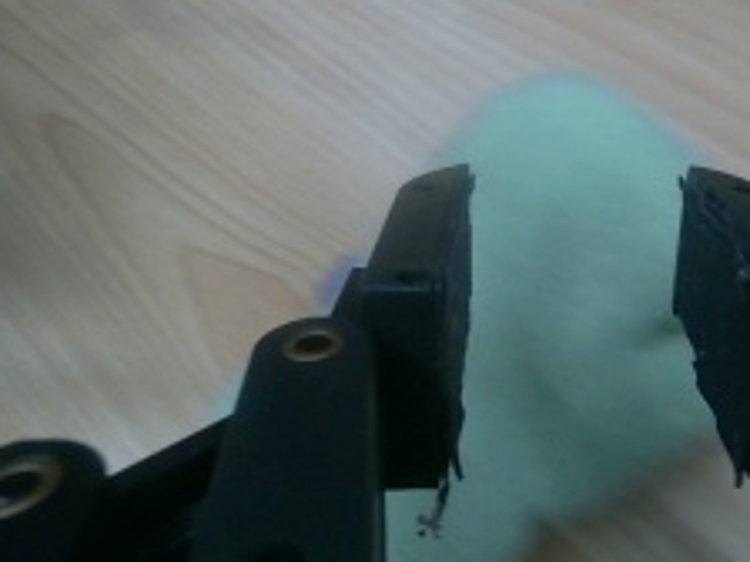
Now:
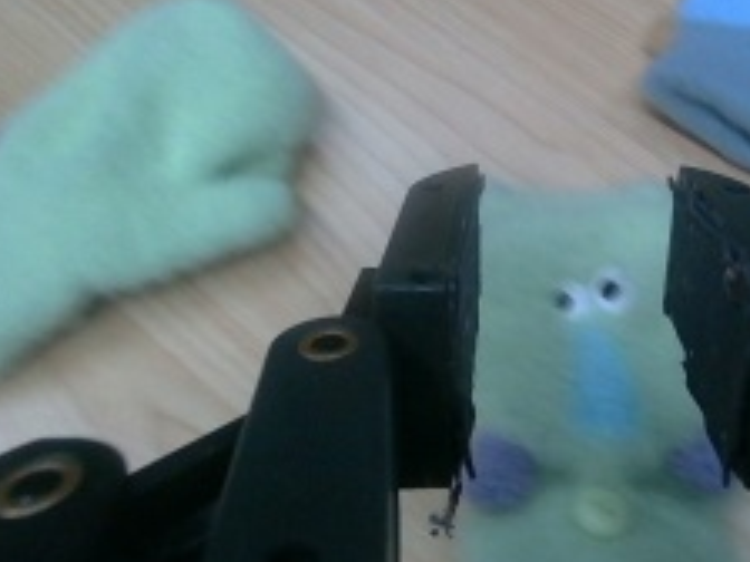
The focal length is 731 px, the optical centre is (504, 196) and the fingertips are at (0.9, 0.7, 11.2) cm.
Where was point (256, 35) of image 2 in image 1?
[643, 124]
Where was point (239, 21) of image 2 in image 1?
[622, 110]
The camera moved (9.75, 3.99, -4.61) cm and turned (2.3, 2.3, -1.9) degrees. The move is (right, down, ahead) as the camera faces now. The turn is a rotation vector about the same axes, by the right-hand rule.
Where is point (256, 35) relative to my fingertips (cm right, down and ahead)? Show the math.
Match in image 1: (643, 124)
Lens distortion: small
With the camera's turn undone = (643, 124) rotated by (-2.3, -2.3, 1.9) degrees = (614, 158)
Parallax in x = 614 − 256 = 358 px
Pixels from centre = 614 − 504 = 110 px
Depth = (focal length × move right − pixels from centre × move ahead) ÷ parallax = (731 × 9.75 − 110 × (-4.61)) ÷ 358 = (7127.25 − (-507.1)) ÷ 358 = 7634.35 ÷ 358 = 21.3 cm
Right of the camera = (x − centre x) × depth ÷ focal length = (256 − 504) × 21.3 ÷ 731 = -7.2 cm
Down from the camera = (y − centre y) × depth ÷ focal length = (35 − 196) × 21.3 ÷ 731 = -4.7 cm
From the fingertips = (right, down, depth) − fingertips = (-7.2, -4.7, 21.3) − (0.9, 0.7, 11.2) = (-8.1, -5.4, 10.1) cm
Would closing now pinch that exact spot? no
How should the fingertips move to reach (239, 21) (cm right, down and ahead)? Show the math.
Match in image 1: (622, 110)
Lens distortion: small
With the camera's turn undone = (622, 110) rotated by (-2.3, -2.3, 1.9) degrees = (594, 143)
Parallax in x = 594 − 239 = 355 px
Pixels from centre = 594 − 504 = 90 px
Depth = (focal length × move right − pixels from centre × move ahead) ÷ parallax = (731 × 9.75 − 90 × (-4.61)) ÷ 355 = (7127.25 − (-414.9)) ÷ 355 = 7542.15 ÷ 355 = 21.2 cm
Right of the camera = (x − centre x) × depth ÷ focal length = (239 − 504) × 21.2 ÷ 731 = -7.7 cm
Down from the camera = (y − centre y) × depth ÷ focal length = (21 − 196) × 21.2 ÷ 731 = -5.1 cm
From the fingertips = (right, down, depth) − fingertips = (-7.7, -5.1, 21.2) − (0.9, 0.7, 11.2) = (-8.6, -5.8, 10.0) cm
Would closing now pinch that exact spot? no
